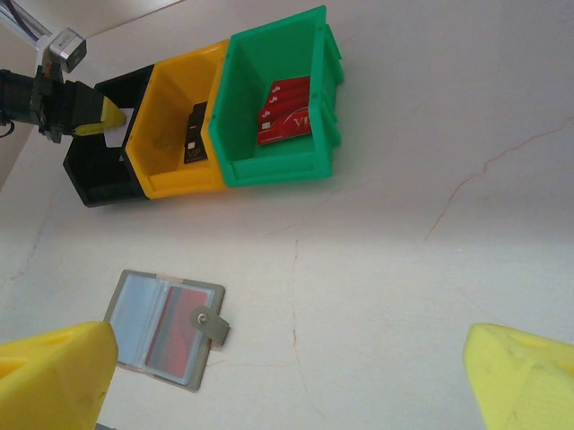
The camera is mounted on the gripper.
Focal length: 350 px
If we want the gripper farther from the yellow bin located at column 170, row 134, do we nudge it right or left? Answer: right
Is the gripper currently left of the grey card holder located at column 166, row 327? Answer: no
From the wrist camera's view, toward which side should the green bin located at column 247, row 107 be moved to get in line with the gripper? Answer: right
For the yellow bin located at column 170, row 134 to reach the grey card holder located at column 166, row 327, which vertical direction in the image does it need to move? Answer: down
